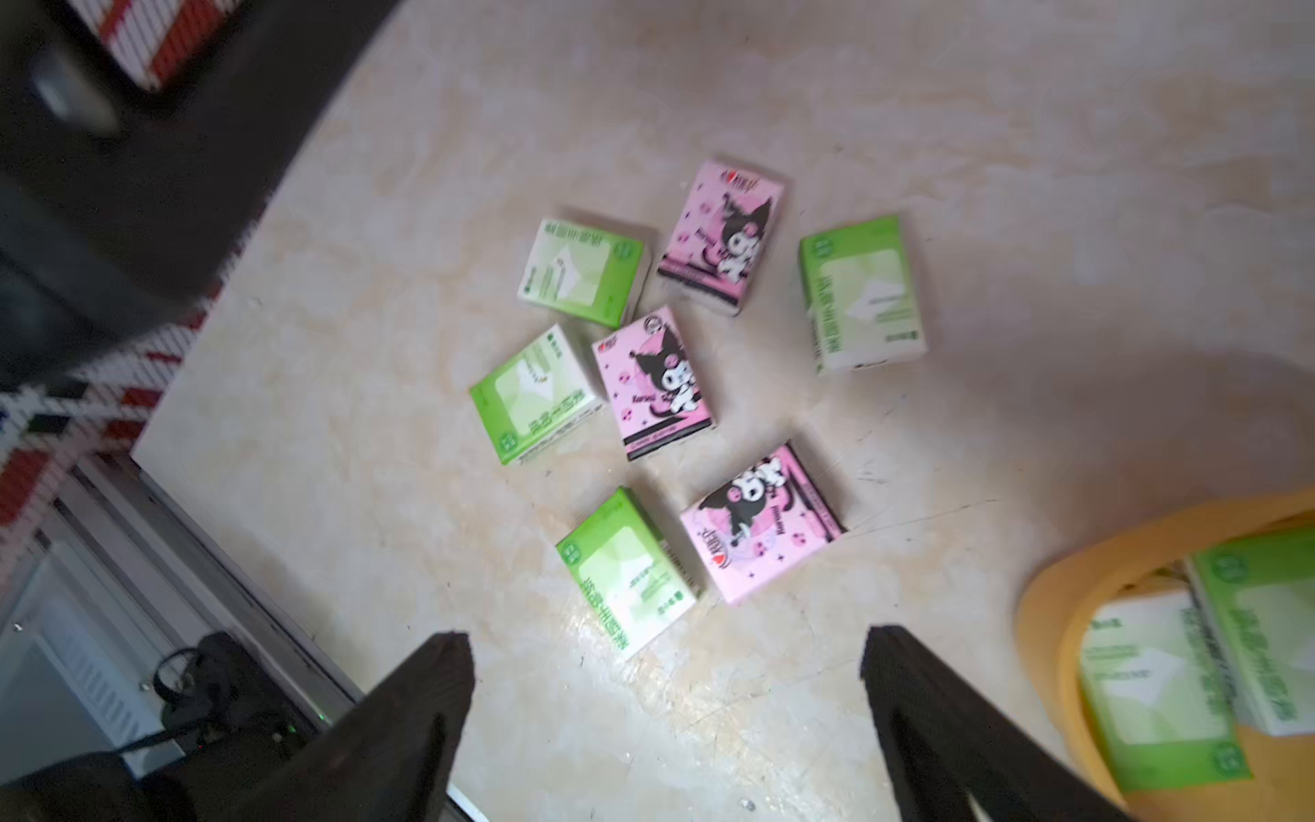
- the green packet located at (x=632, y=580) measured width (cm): 5
